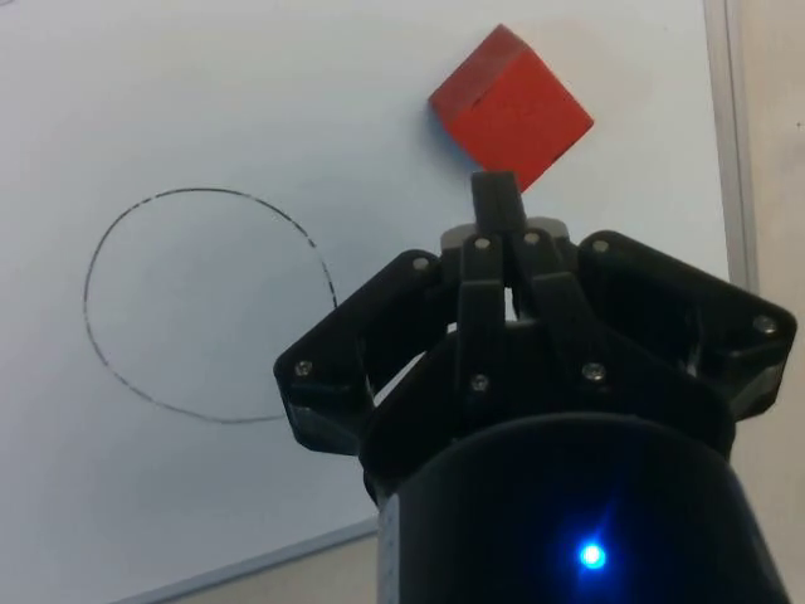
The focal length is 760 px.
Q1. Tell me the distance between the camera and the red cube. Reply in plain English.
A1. The depth of the red cube is 32.7 centimeters.

